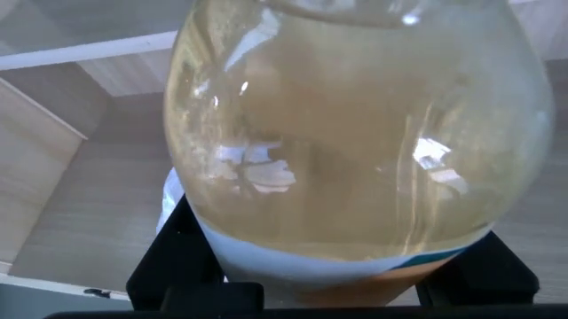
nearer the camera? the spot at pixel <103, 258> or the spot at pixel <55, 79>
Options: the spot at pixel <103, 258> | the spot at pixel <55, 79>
the spot at pixel <103, 258>
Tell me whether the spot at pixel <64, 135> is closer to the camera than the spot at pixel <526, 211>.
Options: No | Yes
No
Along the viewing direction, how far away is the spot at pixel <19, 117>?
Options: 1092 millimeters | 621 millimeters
621 millimeters
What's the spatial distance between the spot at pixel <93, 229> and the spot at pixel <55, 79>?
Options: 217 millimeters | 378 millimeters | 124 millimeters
378 millimeters
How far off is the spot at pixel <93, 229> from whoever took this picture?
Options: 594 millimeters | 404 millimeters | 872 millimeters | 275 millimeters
594 millimeters
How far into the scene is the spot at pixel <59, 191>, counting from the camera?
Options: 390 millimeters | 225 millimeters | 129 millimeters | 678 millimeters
678 millimeters
